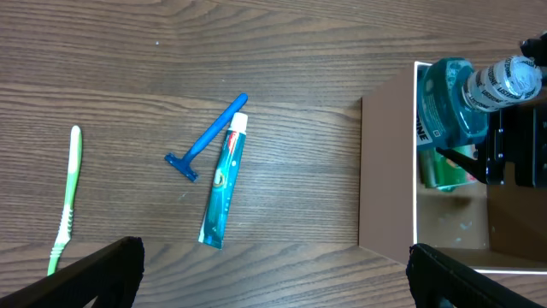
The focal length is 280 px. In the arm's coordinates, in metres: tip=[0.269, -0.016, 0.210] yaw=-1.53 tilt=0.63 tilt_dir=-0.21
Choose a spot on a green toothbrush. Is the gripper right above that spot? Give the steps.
Green toothbrush: pixel (74, 154)
Going straight down, the gripper lands at: (238, 213)
Offset right in the image ≈ -0.170 m
Offset up in the image ≈ 0.060 m
Image right, in the arm's axes = (cos(yaw), sin(yaw)) = (cos(-1.53), sin(-1.53)) = (0.041, -0.999)
Image up, in the arm's axes = (-sin(yaw), cos(yaw)) = (0.999, 0.041)
Move = offset right * image right + offset up * image up = -0.170 * (0.041, -0.999) + 0.060 * (0.999, 0.041) = (0.053, 0.172) m
Target = tip + move = (0.269, -0.016) + (0.053, 0.172) = (0.322, 0.156) m
Length of the move = sqrt(0.053^2 + 0.172^2) = 0.180 m
Lined up (within 0.02 m)? 0.180 >= 0.02, so no
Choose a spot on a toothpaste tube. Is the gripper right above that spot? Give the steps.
Toothpaste tube: pixel (214, 226)
Going straight down, the gripper lands at: (238, 213)
Offset right in the image ≈ -0.026 m
Offset up in the image ≈ -0.012 m
Image right, in the arm's axes = (cos(yaw), sin(yaw)) = (cos(-1.53), sin(-1.53)) = (0.041, -0.999)
Image up, in the arm's axes = (-sin(yaw), cos(yaw)) = (0.999, 0.041)
Move = offset right * image right + offset up * image up = -0.026 * (0.041, -0.999) + (-0.012) * (0.999, 0.041) = (-0.013, 0.025) m
Target = tip + move = (0.269, -0.016) + (-0.013, 0.025) = (0.256, 0.009) m
Length of the move = sqrt((-0.013)^2 + 0.025^2) = 0.028 m
Lined up (within 0.02 m)? 0.028 >= 0.02, so no
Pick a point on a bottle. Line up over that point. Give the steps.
Bottle: pixel (462, 93)
Going straight down, the gripper lands at: (238, 213)
Offset right in the image ≈ 0.162 m
Offset up in the image ≈ 0.098 m
Image right, in the arm's axes = (cos(yaw), sin(yaw)) = (cos(-1.53), sin(-1.53)) = (0.041, -0.999)
Image up, in the arm's axes = (-sin(yaw), cos(yaw)) = (0.999, 0.041)
Move = offset right * image right + offset up * image up = 0.162 * (0.041, -0.999) + 0.098 * (0.999, 0.041) = (0.105, -0.158) m
Target = tip + move = (0.269, -0.016) + (0.105, -0.158) = (0.374, -0.174) m
Length of the move = sqrt(0.105^2 + (-0.158)^2) = 0.190 m
Lined up already (within 0.02 m)? 0.190 >= 0.02, so no
